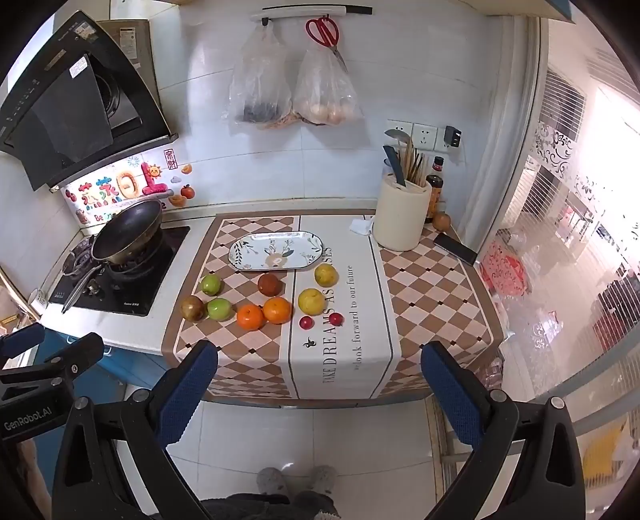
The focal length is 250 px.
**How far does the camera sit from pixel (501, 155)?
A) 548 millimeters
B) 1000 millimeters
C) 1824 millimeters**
A)

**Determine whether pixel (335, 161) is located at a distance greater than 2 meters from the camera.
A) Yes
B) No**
B)

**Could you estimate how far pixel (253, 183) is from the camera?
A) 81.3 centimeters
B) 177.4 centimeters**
A)

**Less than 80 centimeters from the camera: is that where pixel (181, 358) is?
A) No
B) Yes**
B)

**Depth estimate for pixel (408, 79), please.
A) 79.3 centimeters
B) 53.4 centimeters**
B)

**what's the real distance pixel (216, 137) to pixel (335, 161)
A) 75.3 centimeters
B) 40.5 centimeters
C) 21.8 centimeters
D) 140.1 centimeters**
B)

